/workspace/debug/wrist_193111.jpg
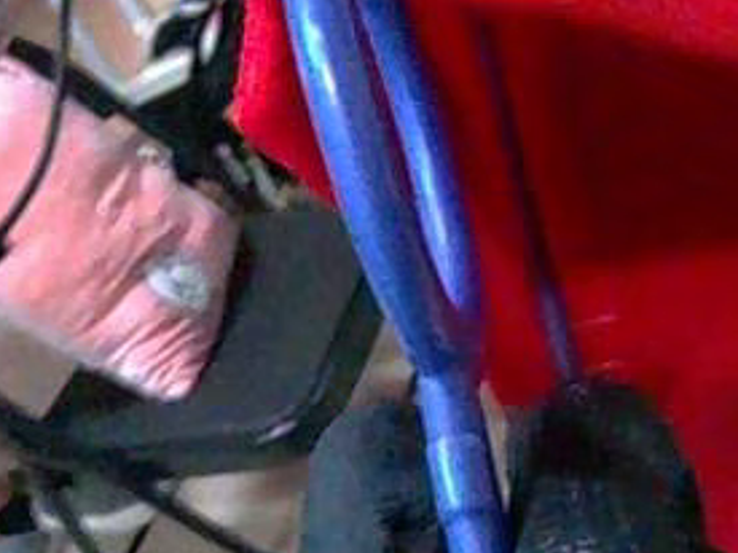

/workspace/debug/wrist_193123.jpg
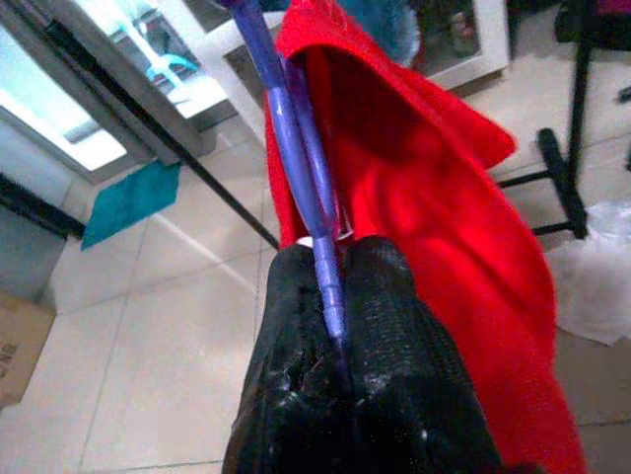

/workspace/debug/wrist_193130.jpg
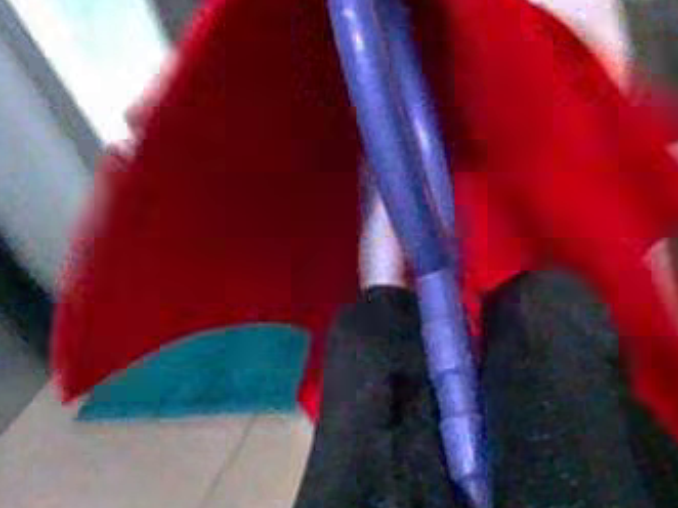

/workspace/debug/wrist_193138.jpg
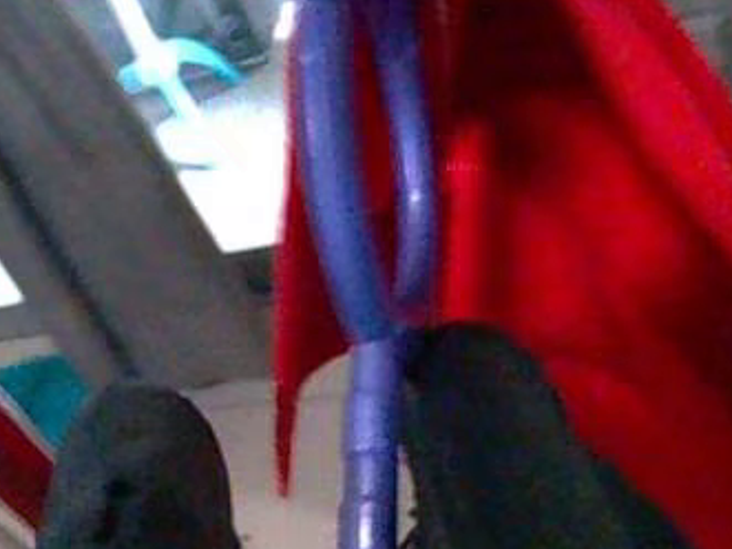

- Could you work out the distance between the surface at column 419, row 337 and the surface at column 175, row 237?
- 86.5 cm
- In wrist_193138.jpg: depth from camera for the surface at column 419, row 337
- That's 9.8 cm.
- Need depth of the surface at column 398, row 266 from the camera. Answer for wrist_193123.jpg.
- Maybe 7.5 cm.
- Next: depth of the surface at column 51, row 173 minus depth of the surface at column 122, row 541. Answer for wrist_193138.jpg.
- Roughly 80.3 cm farther from the camera.
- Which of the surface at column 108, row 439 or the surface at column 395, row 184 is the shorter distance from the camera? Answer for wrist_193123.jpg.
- The surface at column 395, row 184 is closest.
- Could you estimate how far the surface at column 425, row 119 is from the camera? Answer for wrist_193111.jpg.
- Around 9.5 cm.
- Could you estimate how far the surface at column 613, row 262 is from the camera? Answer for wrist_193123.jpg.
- It's roughly 69.1 cm from the lens.
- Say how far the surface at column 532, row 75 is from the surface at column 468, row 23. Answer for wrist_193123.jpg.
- approx 23.7 cm
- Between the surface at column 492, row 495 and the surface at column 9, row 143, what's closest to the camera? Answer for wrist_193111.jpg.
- The surface at column 492, row 495 is nearer the lens.
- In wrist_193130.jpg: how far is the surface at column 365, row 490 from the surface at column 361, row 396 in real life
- I'd say 1.1 cm.
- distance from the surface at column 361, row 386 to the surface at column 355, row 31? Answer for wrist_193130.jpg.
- approx 3.4 cm
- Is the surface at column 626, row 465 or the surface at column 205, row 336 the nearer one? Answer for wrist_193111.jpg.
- The surface at column 626, row 465.
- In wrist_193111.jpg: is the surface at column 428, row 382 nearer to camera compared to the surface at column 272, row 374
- yes
